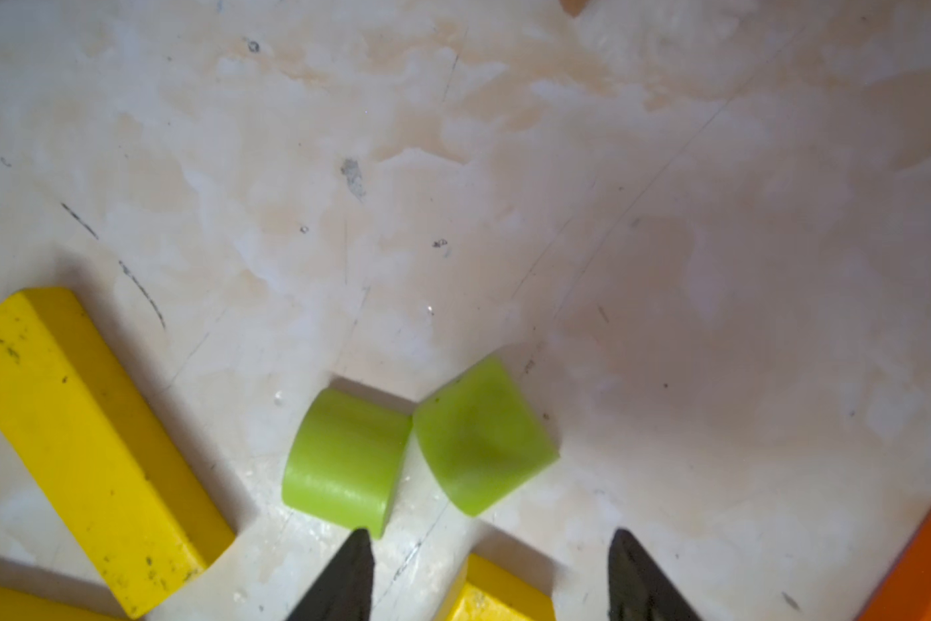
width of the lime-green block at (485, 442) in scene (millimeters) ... 32
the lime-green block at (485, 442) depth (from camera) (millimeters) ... 125
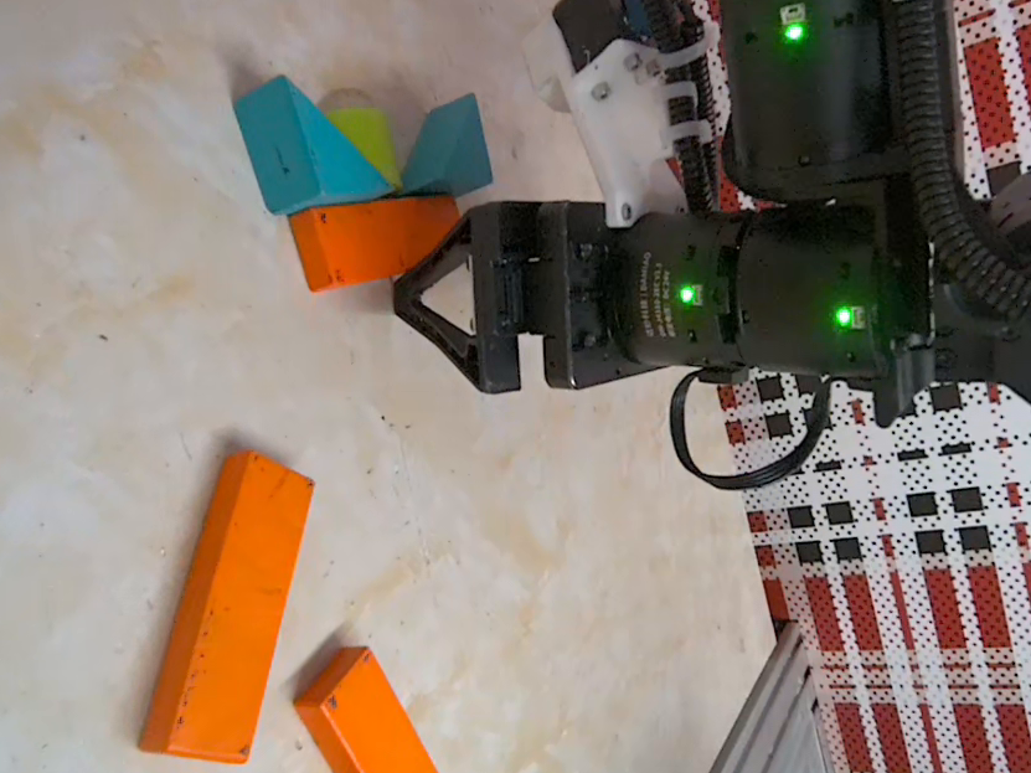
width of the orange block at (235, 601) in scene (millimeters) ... 30
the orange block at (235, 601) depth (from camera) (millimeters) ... 262
